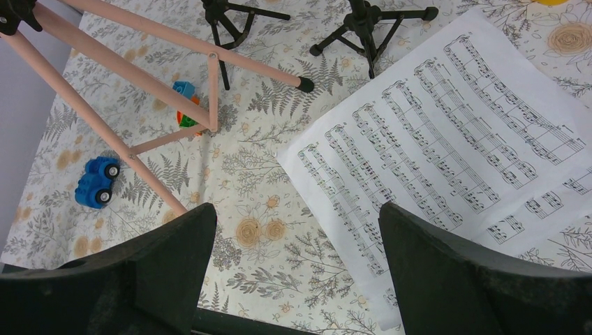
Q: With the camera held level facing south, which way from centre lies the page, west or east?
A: west
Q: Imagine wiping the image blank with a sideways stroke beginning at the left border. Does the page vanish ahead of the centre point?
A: no
